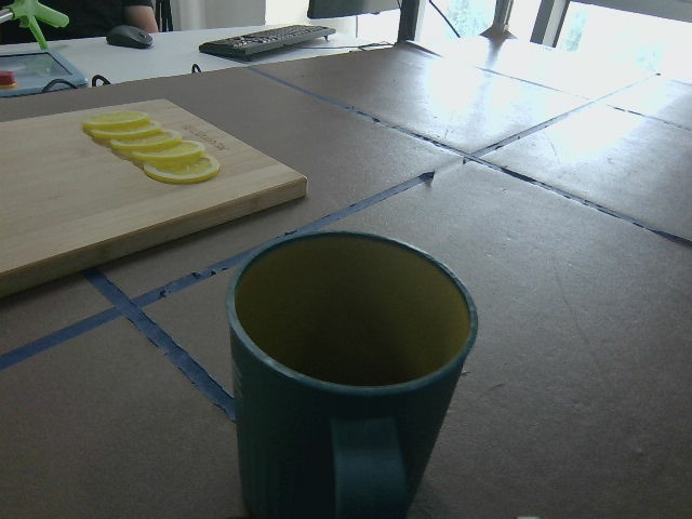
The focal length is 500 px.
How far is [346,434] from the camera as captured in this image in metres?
0.133

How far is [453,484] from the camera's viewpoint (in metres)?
0.219

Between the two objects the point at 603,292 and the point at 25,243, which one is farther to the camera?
the point at 603,292

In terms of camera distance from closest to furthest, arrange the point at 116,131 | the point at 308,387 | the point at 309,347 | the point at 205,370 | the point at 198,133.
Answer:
the point at 308,387
the point at 309,347
the point at 205,370
the point at 116,131
the point at 198,133

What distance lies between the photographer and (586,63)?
111.5 cm

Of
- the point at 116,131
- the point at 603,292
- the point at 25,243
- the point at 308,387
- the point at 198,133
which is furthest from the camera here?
the point at 198,133

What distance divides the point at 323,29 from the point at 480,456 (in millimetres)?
1487

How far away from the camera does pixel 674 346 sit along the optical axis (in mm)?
315

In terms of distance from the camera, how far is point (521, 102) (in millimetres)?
772

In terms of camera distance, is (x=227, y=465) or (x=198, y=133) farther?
(x=198, y=133)

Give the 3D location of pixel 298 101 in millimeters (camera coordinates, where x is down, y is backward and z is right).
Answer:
(-211, -657, -62)

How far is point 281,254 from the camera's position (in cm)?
18.9

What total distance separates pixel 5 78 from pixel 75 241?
0.655m

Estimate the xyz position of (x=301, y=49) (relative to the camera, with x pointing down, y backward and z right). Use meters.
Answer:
(-0.568, -1.338, -0.121)

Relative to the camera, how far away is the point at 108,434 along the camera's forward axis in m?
0.222

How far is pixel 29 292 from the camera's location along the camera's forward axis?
293 mm

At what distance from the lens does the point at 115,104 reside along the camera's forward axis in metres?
0.571

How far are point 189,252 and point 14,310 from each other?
0.351 feet

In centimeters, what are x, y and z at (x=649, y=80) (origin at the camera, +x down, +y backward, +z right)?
(-37.5, -103.1, 62.3)

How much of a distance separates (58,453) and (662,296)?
38.4 cm

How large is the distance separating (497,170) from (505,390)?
1.045 feet

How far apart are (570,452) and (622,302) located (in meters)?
0.153

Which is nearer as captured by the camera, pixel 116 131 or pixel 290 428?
pixel 290 428
